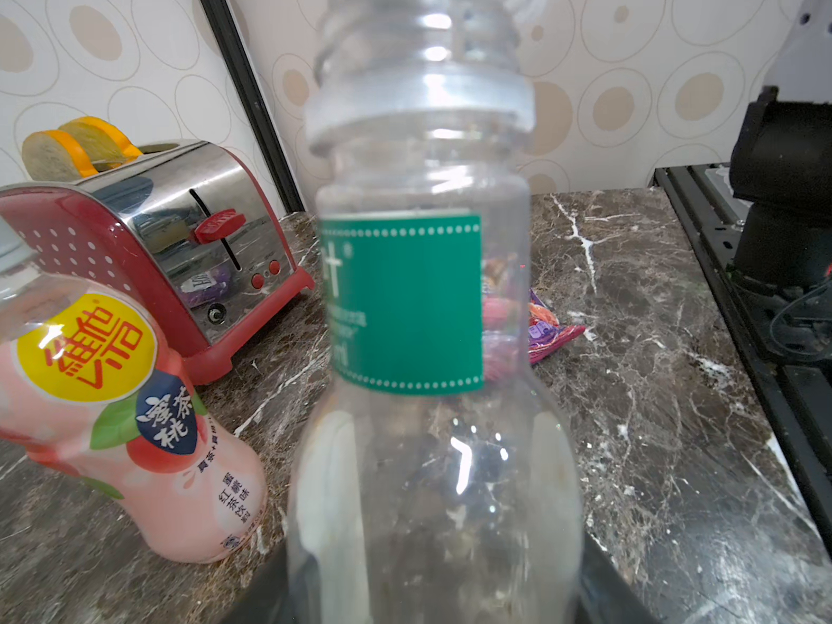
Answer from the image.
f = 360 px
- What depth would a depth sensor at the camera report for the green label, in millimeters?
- 57 mm
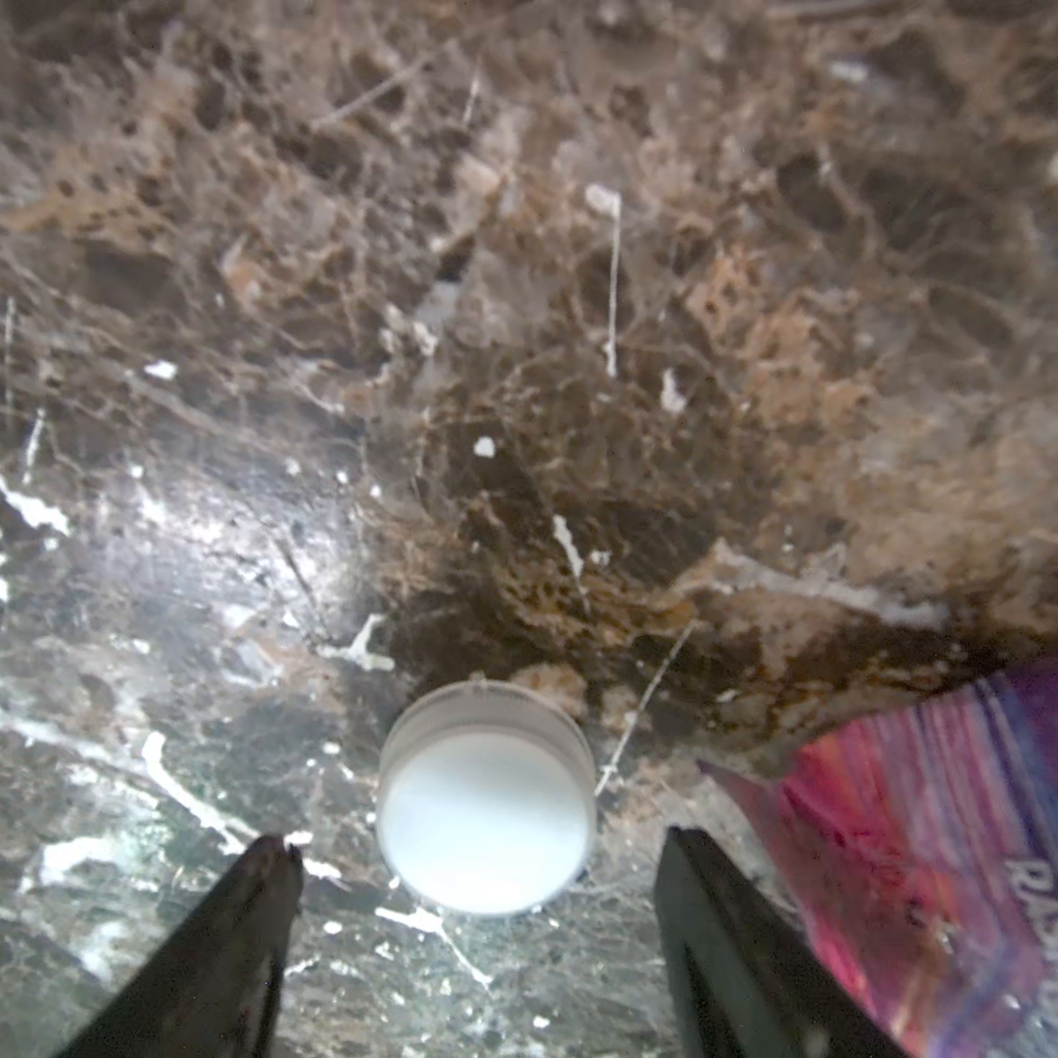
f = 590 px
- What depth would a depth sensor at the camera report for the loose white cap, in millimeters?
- 104 mm
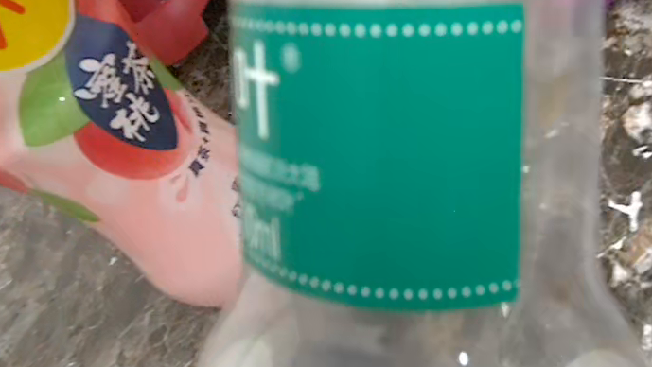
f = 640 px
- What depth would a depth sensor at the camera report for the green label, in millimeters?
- 57 mm
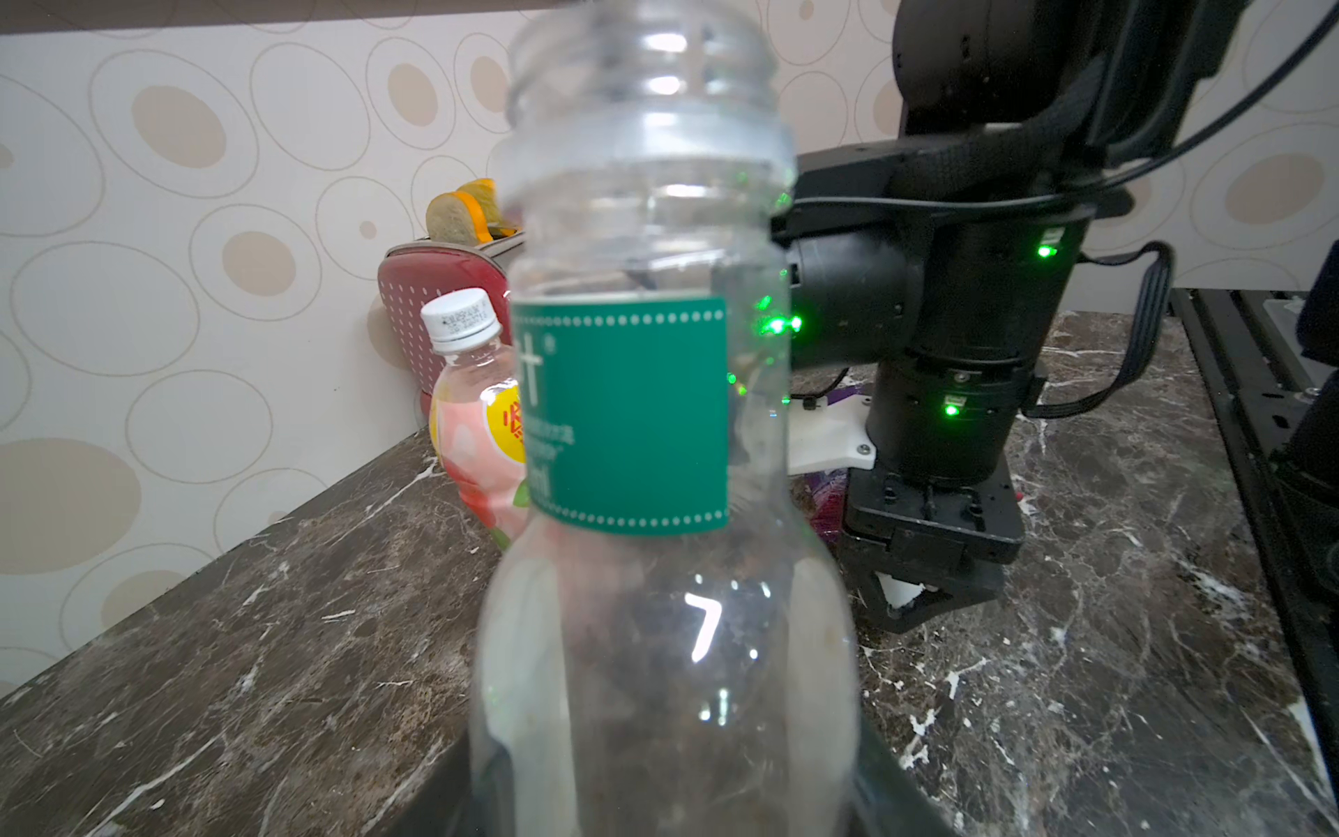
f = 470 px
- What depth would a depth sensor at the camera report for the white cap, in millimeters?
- 206 mm
